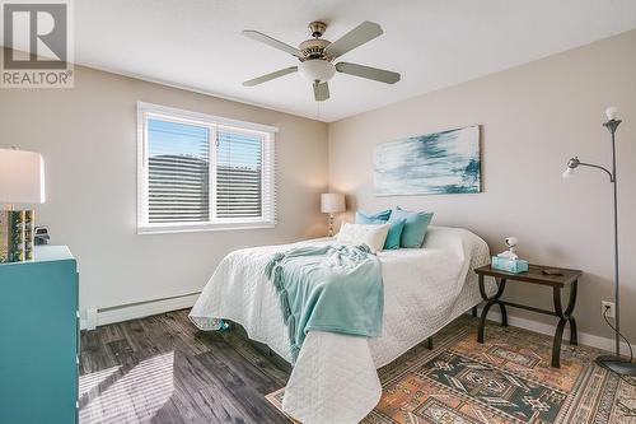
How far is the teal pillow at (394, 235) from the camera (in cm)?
304.1
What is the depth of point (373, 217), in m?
3.473
